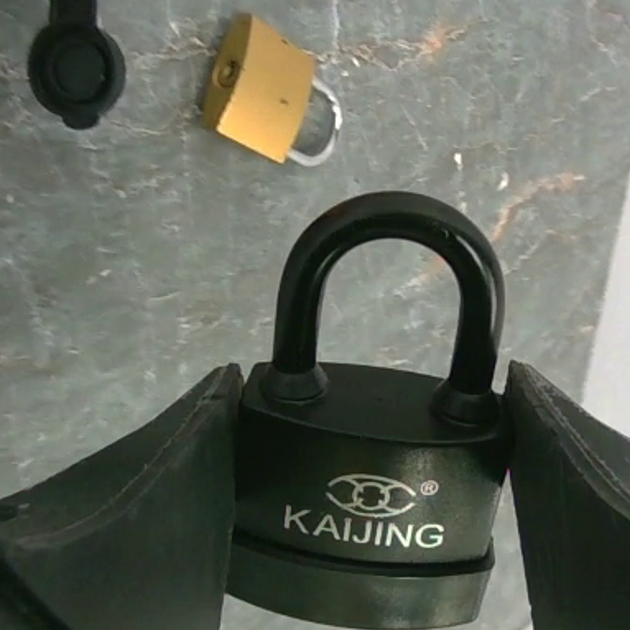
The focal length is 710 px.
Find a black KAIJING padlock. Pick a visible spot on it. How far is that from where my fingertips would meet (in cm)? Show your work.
Where the fingertips would meet: pixel (377, 380), depth ~ 14.9 cm
Black KAIJING padlock: pixel (374, 444), depth ~ 12.3 cm
Forward = object depth - fingertip depth = 12.3 - 14.9 = -2.6 cm
Right of the fingertips ~ 0.0 cm
Down from the fingertips ~ 0.8 cm
Total distance = sqrt(forward**2 + right**2 + down**2) = sqrt((-2.6)**2 + 0.0**2 + 0.8**2) = 2.7 cm
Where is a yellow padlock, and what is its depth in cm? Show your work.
Position in the image: (262, 83)
Edges: (250, 147), (301, 49)
Apparent size = sqrt((301 - 250)**2 + (147 - 49)**2) = 110 px
Real size ~ 3.6 cm
Distance from the camera = focal length * real size / apparent size = 710 * 3.6 / 110 = 23.2 cm
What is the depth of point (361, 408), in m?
0.133
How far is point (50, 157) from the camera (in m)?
0.183
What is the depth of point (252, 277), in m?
0.248
